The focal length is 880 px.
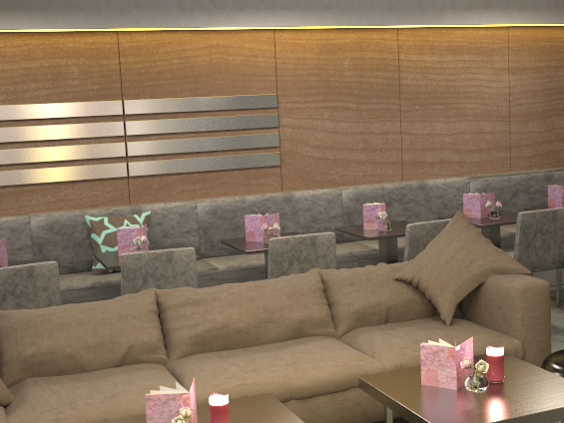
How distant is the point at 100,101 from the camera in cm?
576

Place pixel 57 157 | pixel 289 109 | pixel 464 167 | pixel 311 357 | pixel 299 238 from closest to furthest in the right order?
pixel 311 357, pixel 299 238, pixel 57 157, pixel 289 109, pixel 464 167

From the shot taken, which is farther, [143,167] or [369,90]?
[369,90]

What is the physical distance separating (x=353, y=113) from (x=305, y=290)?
2.57 metres

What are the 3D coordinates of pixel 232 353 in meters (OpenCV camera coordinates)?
(-0.22, 0.62, 3.86)

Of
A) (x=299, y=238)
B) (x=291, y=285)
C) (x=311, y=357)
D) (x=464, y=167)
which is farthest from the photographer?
(x=464, y=167)

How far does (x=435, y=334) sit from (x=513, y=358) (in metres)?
0.50

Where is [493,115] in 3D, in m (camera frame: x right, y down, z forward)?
(1.65, -0.75, 6.81)

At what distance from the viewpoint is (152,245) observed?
581 centimetres

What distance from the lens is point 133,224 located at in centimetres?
566

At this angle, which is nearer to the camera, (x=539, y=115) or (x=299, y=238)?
(x=299, y=238)

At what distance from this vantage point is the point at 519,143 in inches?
272

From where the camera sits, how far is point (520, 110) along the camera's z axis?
6886mm

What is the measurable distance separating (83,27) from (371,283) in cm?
258

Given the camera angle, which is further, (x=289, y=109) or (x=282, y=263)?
(x=289, y=109)

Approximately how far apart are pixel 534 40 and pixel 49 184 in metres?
3.84

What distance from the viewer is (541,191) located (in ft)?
22.4

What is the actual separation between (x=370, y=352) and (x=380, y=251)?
181 centimetres

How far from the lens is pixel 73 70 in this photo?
5.70 m

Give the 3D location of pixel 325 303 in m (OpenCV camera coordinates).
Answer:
(0.21, 0.43, 4.12)

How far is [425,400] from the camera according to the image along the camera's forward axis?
309 centimetres

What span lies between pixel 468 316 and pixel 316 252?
931 mm

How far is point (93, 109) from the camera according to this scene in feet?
18.9
